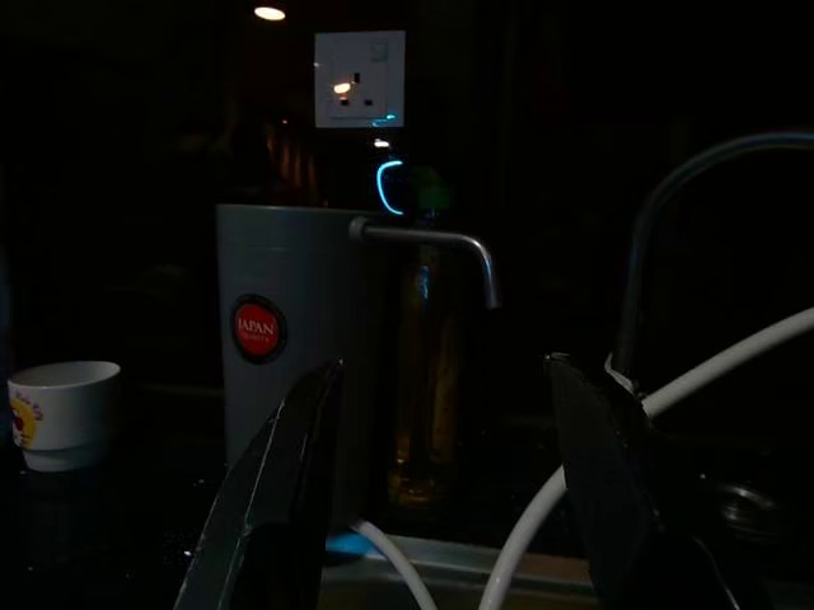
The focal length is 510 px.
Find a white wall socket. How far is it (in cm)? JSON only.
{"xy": [360, 62], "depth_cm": 45.2}
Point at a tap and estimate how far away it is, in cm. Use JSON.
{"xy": [363, 231], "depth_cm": 33.8}
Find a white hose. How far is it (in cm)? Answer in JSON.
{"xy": [527, 530], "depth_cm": 27.8}
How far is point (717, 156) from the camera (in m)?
0.340
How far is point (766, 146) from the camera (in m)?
0.325
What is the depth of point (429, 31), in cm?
44.1
